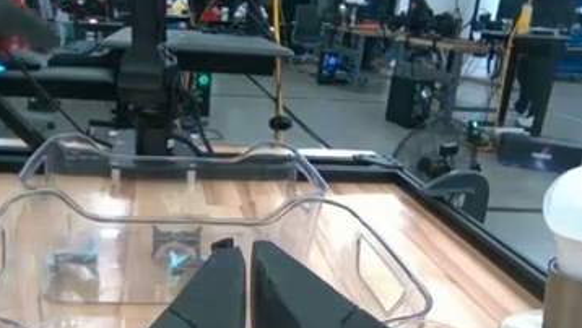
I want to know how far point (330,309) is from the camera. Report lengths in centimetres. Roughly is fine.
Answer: I'd say 8 centimetres.
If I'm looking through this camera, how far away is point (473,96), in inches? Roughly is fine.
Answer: The camera is 160 inches from point (473,96).
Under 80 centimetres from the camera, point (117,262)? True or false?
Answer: True.
